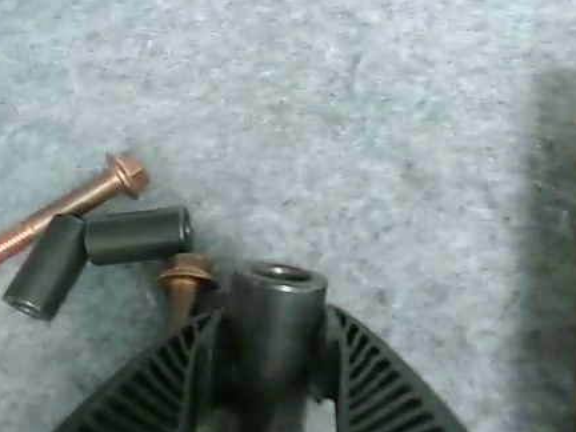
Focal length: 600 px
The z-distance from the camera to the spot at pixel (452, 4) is 27.5 centimetres.
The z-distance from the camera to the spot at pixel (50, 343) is 19.7 centimetres.
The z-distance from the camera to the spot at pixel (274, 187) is 22.5 centimetres.
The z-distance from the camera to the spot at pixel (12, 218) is 22.6 centimetres.
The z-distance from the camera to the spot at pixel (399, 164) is 22.6 centimetres.
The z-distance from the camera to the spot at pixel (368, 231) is 21.1 centimetres.
